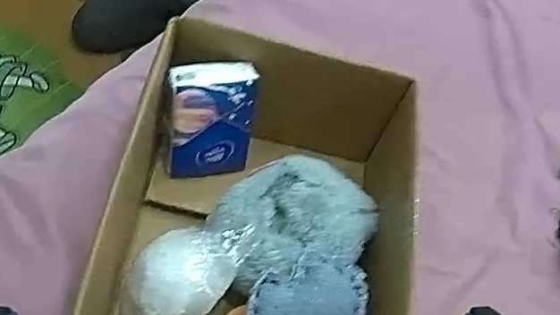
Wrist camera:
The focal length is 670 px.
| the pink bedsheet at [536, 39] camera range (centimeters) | 56.4 |
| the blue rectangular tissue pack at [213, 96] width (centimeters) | 5.2 |
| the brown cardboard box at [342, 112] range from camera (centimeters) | 41.7 |
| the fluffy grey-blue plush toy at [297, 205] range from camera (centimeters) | 35.7 |
